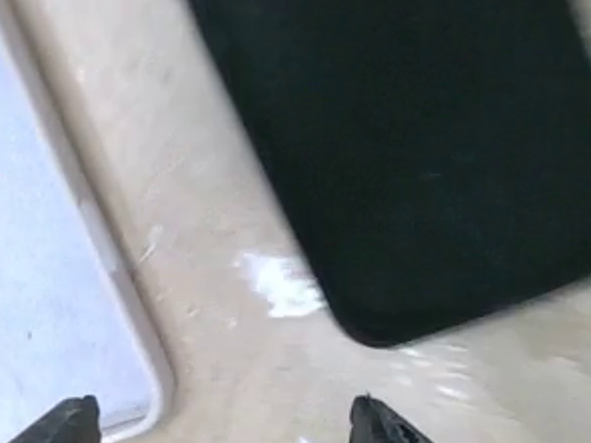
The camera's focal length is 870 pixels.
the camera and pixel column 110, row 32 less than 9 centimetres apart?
No.
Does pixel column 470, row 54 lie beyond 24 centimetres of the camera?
No.
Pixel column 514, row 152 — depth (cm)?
Estimated at 18.8 centimetres.
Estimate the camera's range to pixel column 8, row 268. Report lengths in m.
Approximately 0.225 metres.
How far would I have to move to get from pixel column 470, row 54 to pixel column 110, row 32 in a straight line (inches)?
My estimate is 3.2 inches.
